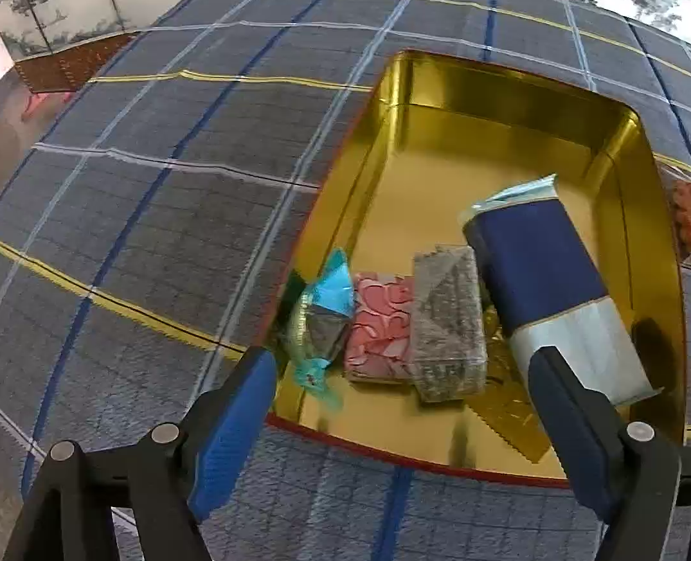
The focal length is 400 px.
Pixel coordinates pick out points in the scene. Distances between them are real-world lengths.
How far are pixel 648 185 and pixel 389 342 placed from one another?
0.18 metres

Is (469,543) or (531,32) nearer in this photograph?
(469,543)

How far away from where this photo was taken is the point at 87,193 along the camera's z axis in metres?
0.26

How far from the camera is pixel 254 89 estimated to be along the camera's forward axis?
0.30m

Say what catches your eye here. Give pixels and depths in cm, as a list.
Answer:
- gold serrated wrapper [510, 410]: 16.3 cm
- gold tin [654, 221]: 16.6 cm
- pink patterned packet [381, 327]: 16.5 cm
- grey speckled bar [445, 324]: 14.4 cm
- teal-wrapped candy [321, 317]: 16.0 cm
- plaid tablecloth [146, 209]: 24.3 cm

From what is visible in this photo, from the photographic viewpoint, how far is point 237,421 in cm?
8.8

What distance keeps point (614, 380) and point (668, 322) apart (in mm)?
44

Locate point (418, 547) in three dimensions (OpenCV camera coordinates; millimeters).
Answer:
(27, 118, 142)

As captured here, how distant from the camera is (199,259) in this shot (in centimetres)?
22.0

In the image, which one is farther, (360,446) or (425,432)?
(425,432)

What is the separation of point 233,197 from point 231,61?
179mm

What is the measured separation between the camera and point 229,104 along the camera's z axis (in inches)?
11.41

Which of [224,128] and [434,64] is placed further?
[224,128]

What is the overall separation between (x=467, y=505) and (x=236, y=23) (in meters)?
0.48

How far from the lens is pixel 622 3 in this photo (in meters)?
0.63

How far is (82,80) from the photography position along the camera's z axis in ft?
4.37

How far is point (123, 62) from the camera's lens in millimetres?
360

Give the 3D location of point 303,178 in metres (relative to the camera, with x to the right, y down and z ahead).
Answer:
(-0.027, -0.064, 0.244)
